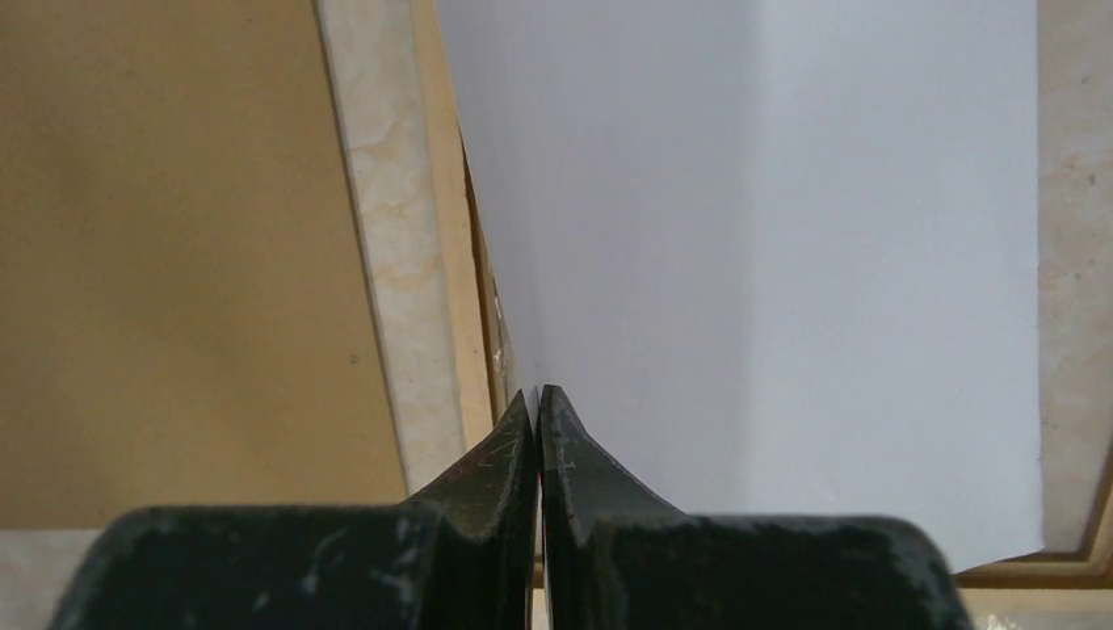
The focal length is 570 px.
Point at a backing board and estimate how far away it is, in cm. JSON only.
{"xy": [172, 263], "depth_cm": 27.5}
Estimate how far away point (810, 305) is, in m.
0.256
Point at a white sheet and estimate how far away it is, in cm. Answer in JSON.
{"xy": [786, 263], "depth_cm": 25.1}
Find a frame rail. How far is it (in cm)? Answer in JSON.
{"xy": [440, 159], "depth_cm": 25.0}
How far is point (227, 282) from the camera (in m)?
0.277
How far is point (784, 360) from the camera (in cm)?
26.4
